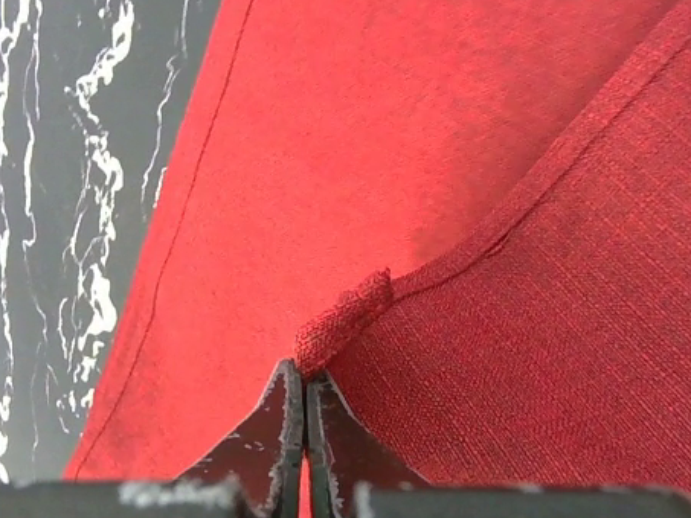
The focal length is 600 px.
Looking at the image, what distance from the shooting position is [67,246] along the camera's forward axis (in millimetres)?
358

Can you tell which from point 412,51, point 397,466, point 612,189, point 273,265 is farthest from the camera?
point 273,265

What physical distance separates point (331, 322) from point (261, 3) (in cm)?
15.9

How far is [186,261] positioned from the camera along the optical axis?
11.42 inches

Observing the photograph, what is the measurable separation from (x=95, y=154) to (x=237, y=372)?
0.155 m

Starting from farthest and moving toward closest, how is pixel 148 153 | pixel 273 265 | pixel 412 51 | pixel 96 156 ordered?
pixel 96 156 > pixel 148 153 > pixel 273 265 > pixel 412 51

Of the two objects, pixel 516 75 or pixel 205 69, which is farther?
pixel 205 69

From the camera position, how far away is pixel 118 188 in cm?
32.3

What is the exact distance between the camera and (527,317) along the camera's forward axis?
0.191 meters

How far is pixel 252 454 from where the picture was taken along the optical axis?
0.287ft

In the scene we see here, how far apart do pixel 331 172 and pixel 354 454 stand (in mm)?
162

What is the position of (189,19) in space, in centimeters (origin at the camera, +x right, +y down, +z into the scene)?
(-7.2, -11.1, 28.1)

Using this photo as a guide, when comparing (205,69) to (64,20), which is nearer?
(205,69)

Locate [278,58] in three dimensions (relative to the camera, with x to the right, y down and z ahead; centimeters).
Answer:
(-2.8, -8.2, 24.9)

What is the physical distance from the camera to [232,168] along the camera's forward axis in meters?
0.268

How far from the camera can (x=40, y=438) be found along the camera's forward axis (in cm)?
40.2

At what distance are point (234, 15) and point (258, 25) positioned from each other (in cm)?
1.6

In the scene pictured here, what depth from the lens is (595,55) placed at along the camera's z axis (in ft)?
0.590

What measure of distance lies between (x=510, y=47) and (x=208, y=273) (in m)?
0.163

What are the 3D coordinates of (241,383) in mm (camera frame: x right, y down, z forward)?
(-49, 58, 274)

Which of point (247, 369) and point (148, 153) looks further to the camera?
point (148, 153)

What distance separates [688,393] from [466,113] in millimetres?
108

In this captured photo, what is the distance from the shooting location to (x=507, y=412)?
0.194 meters
